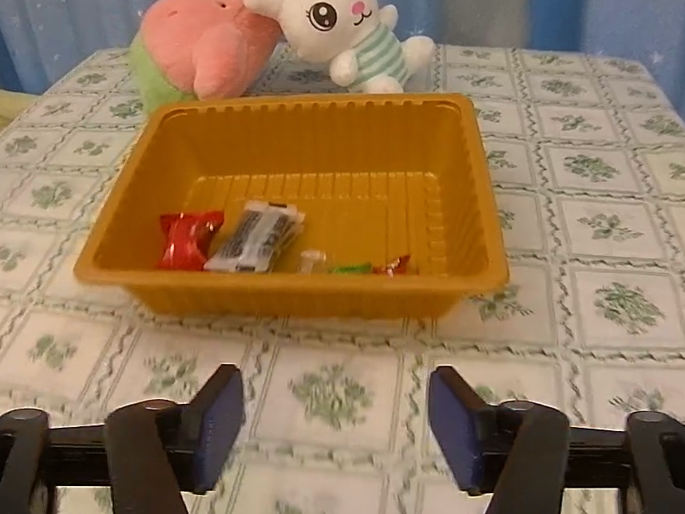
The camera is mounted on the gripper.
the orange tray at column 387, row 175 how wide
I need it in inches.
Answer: 10.6
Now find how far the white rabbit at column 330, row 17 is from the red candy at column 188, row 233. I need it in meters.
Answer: 0.264
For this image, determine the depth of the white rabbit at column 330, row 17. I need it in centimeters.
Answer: 55.0
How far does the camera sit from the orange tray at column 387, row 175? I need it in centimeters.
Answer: 50.6
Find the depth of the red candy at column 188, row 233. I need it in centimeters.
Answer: 42.5
